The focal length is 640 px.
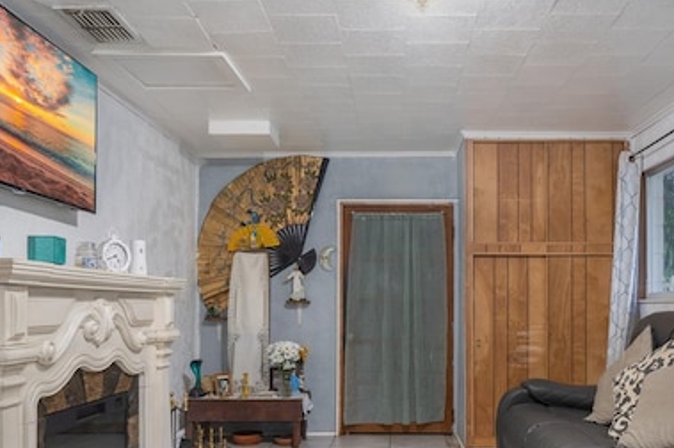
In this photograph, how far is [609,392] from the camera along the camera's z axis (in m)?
3.12

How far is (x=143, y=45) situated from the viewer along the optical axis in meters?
3.30

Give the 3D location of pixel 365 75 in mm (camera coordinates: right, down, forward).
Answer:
(168, -819, 3649)

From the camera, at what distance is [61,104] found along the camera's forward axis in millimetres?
3081

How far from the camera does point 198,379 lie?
17.1 ft

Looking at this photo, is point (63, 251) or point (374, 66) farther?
point (374, 66)

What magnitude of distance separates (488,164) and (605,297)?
4.41 ft

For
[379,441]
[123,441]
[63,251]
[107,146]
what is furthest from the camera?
[379,441]

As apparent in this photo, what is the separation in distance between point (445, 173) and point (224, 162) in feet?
6.27

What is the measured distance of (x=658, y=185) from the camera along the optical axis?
4438 mm

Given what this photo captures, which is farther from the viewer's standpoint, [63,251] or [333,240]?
[333,240]

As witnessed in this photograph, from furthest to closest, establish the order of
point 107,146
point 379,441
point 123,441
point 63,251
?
point 379,441
point 107,146
point 123,441
point 63,251

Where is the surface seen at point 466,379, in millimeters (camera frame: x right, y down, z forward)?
(967, 1157, 4642)

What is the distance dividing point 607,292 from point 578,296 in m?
0.22

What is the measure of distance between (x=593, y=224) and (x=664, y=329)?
160cm

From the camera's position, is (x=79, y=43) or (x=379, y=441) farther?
(x=379, y=441)

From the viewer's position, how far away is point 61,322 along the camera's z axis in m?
2.58

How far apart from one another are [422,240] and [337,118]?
1.47m

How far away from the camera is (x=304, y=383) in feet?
17.8

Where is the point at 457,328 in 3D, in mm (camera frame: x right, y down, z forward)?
(992, 851, 5144)

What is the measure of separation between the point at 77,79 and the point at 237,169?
8.30 ft

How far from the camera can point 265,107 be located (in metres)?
4.36

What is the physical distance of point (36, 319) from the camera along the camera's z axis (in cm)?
239
